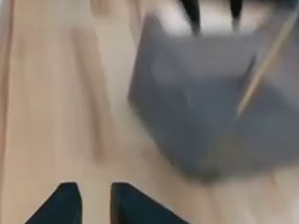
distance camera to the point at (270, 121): 338 mm
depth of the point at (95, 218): 322 mm
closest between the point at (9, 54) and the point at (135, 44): the point at (9, 54)
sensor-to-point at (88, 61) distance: 463 mm
